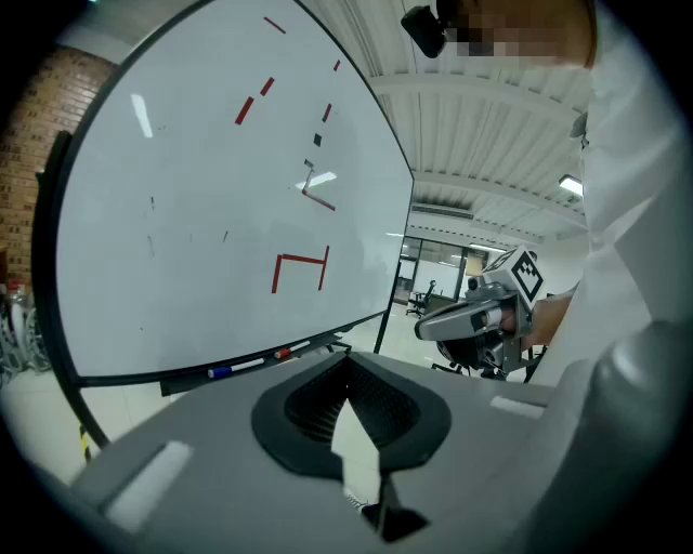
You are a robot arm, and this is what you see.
The surface at (345, 324): less than 0.33 m from camera? -> No
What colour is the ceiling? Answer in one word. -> White
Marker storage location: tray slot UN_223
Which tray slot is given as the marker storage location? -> The marker storage location is tray slot UN_223.
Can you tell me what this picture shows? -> A fisheye view of a room shows a large whiteboard with strips and marks on it, a gripper in the foreground, and a person in white at the right holding a device with a black-and-white patterned marker.
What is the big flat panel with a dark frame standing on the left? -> It is a whiteboard on a stand.
How far from the camera would you say the blue-capped marker at (222, 370) is? Measure in meters. -> 0.226 m
